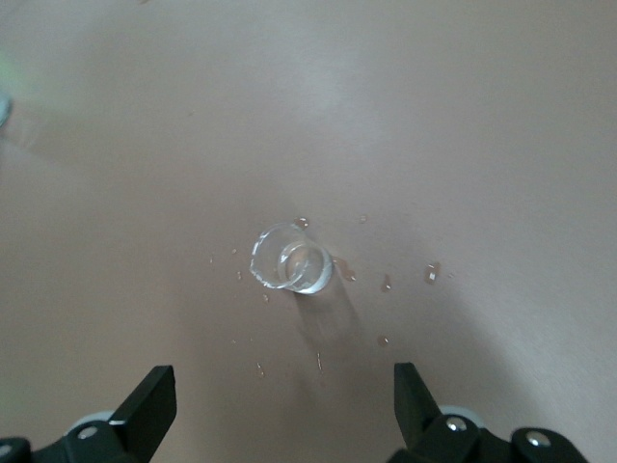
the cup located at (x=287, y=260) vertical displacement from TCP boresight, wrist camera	14 mm up
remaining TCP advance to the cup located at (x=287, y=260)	180 mm
